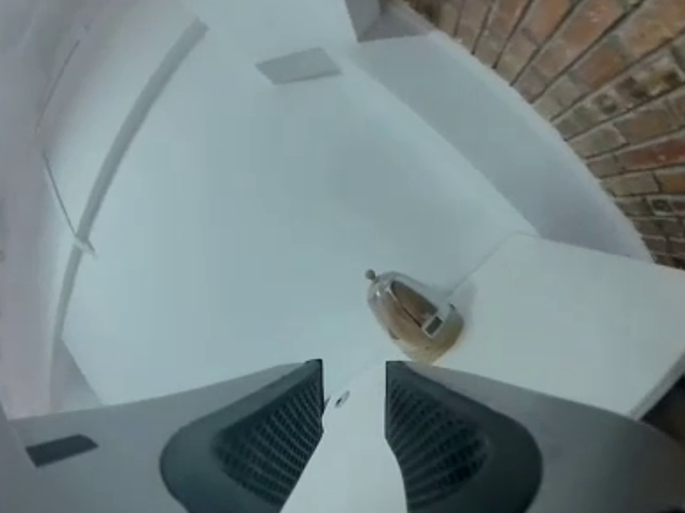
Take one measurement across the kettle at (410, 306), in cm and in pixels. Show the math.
Physical size ~ 12.9 cm
Endpoints: (385, 332), (427, 291)
Size in pixels = sqrt((427 - 385)**2 + (332 - 291)**2) = 59 px
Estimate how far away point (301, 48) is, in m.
0.634
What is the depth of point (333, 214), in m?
0.804
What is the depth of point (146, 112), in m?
0.959
